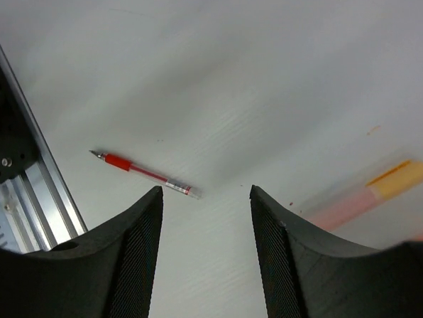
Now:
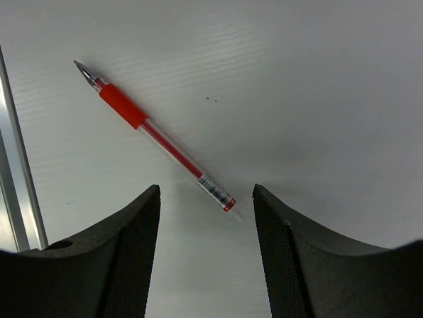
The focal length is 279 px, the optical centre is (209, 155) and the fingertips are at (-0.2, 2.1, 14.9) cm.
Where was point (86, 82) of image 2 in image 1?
[97, 158]
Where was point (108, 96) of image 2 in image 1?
[109, 159]
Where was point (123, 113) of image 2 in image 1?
[119, 165]
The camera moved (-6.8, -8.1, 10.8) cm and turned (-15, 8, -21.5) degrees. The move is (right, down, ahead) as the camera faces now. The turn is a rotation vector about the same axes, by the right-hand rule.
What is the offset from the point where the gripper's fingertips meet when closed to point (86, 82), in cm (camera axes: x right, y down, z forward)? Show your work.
Match in image 1: (97, 158)
Lens distortion: small
Corrected for the turn = (97, 158) rotated by (15, -8, 21.5) degrees = (64, 27)
Disparity in y = 27 − 82 = -55 px
Pixels from centre = 27 − 155 = -128 px
Depth = (focal length × move down − pixels from centre × move ahead) / disparity = (279 × (-8.1) − (-128) × 10.8) / (-55) = (-2259.9 − (-1382.4)) / (-55) = -877.5 / (-55) = 16.0 cm
Right of the camera = (x − centre x) × depth / focal length = (86 − 209) × 16.0 / 279 = -7.1 cm
Down from the camera = (y − centre y) × depth / focal length = (82 − 155) × 16.0 / 279 = -4.2 cm
Offset = (right, down, depth) − fingertips = (-7.1, -4.2, 16.0) − (-0.2, 2.1, 14.9) = (-6.9, -6.3, 1.1) cm
Between the fingers? no
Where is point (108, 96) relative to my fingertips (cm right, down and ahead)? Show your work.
Match in image 1: (109, 159)
Lens distortion: small
Corrected for the turn = (109, 159) rotated by (15, -8, 21.5) degrees = (77, 34)
Disparity in y = 34 − 96 = -62 px
Pixels from centre = 34 − 155 = -121 px
Depth = (focal length × move down − pixels from centre × move ahead) / disparity = (279 × (-8.1) − (-121) × 10.8) / (-62) = (-2259.9 − (-1306.8)) / (-62) = -953.1 / (-62) = 15.4 cm
Right of the camera = (x − centre x) × depth / focal length = (108 − 209) × 15.4 / 279 = -5.6 cm
Down from the camera = (y − centre y) × depth / focal length = (96 − 155) × 15.4 / 279 = -3.3 cm
Offset = (right, down, depth) − fingertips = (-5.6, -3.3, 15.4) − (-0.2, 2.1, 14.9) = (-5.4, -5.4, 0.5) cm
Between the fingers? no
